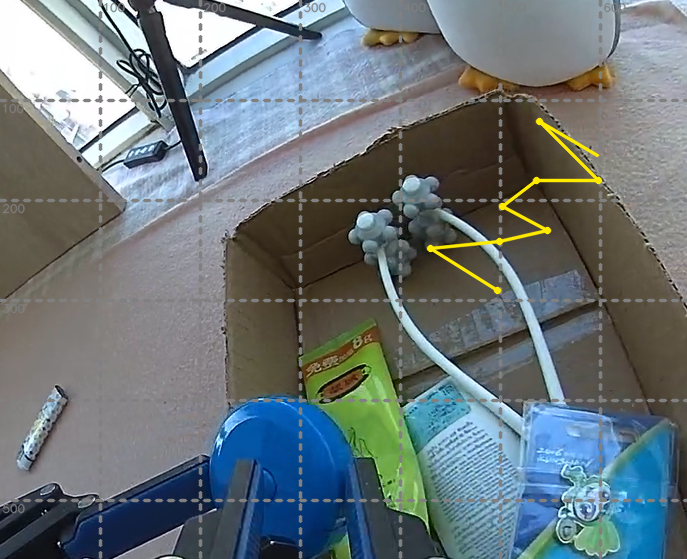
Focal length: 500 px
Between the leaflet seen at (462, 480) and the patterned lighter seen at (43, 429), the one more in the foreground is the leaflet.
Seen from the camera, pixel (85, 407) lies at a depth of 13.9 in.
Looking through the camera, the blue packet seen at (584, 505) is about 5.4 in away.
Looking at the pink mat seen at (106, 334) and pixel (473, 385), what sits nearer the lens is pixel (473, 385).
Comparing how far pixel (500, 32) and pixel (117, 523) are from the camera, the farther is pixel (500, 32).
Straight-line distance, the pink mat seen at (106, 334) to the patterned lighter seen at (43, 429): 4.0 in.
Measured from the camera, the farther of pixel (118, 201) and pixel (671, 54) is pixel (118, 201).
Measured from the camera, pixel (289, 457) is 4.9 in away.
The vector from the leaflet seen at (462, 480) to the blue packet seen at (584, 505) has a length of 1.8 in.
